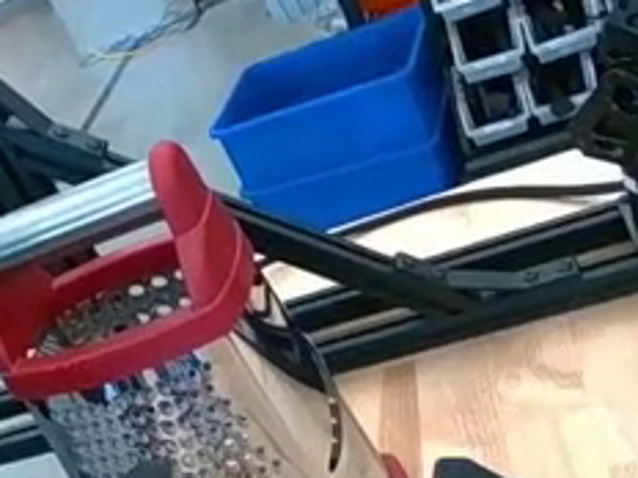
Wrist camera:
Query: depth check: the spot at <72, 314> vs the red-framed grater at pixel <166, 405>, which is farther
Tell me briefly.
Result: The spot at <72, 314>.
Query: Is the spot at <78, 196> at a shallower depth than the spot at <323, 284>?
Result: yes
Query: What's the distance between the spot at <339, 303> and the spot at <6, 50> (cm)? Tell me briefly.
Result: ~496.7 centimeters
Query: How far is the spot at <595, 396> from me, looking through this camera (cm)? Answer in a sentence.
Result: The spot at <595, 396> sits about 49.0 centimeters away.
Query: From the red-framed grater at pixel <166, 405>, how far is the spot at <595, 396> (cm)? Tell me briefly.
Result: Straight line: 24.7 centimeters.
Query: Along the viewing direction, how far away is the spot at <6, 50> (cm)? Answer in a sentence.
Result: I'd say 509.0 centimeters.
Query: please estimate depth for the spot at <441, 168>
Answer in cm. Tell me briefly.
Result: 214.3 centimeters.
